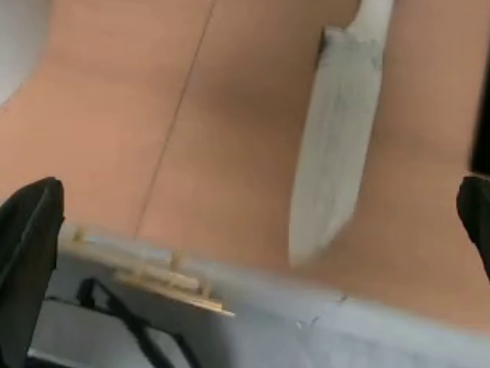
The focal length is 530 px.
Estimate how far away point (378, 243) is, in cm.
34.7
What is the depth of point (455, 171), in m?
0.354
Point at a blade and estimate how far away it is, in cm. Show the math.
Pixel: (347, 81)
Opposite edges: (311, 258), (356, 39)
Apparent size = sqrt((356 - 311)^2 + (258 - 39)^2) = 224 px
Real size ≈ 15.5 cm
Distance from the camera = focal length * real size / apparent size = 530 * 15.5 / 224 = 36.7 cm
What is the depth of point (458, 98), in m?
0.366
